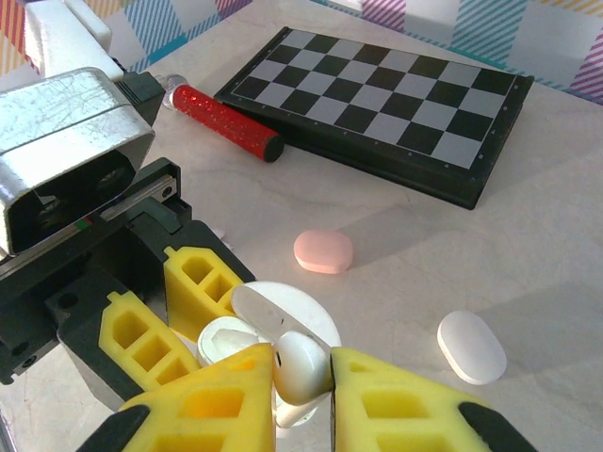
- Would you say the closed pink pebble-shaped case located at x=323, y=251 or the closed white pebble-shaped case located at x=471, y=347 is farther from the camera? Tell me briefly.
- The more distant is the closed pink pebble-shaped case.
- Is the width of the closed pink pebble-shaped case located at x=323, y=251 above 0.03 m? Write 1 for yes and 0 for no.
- 1
